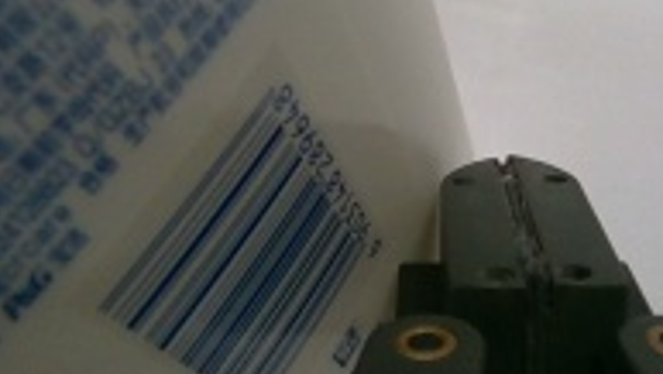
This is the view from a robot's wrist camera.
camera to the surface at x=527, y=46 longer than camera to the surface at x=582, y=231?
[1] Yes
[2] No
1
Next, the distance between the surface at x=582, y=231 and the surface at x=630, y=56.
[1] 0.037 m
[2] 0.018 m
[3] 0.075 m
3
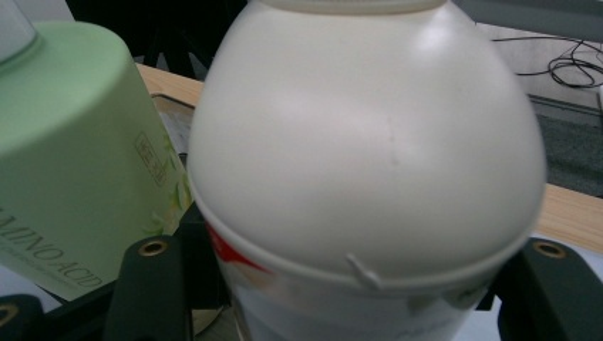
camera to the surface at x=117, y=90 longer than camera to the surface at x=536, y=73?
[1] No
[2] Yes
1
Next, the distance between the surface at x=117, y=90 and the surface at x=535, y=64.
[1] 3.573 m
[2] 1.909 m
2
